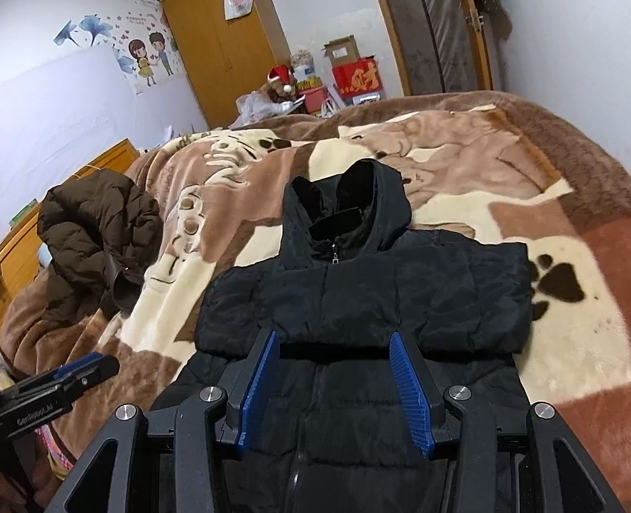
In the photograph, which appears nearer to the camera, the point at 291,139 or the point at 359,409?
the point at 359,409

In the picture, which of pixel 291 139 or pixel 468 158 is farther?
pixel 291 139

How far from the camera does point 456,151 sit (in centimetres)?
70.5

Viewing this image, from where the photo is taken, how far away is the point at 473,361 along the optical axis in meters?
0.283

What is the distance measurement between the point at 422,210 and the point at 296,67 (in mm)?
2338

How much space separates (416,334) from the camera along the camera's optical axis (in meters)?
0.307

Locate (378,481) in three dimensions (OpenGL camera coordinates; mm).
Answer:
(56, -211, -215)

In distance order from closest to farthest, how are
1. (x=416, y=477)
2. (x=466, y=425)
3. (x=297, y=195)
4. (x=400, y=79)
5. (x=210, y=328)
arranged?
(x=466, y=425) < (x=416, y=477) < (x=210, y=328) < (x=297, y=195) < (x=400, y=79)

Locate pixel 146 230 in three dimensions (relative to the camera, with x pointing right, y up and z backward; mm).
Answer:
(-495, 78, -763)

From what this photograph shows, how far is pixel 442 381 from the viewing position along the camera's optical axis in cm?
7.9

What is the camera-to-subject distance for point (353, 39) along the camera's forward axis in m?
2.111

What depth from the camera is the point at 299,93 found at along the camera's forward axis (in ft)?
7.324

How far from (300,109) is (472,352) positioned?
2.305 meters

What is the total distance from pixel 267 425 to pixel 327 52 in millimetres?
2795

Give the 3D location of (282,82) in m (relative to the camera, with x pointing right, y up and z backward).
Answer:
(-0.261, 1.279, -1.905)

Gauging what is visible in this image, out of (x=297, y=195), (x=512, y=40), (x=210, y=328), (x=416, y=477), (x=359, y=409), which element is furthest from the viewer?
(x=512, y=40)

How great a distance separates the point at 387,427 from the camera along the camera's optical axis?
0.259 metres

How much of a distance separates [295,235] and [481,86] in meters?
2.882

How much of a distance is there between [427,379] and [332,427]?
0.254 m

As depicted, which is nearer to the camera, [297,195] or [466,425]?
[466,425]

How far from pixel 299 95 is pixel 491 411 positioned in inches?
100.74

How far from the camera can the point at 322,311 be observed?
0.368m

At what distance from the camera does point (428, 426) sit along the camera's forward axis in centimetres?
6.2
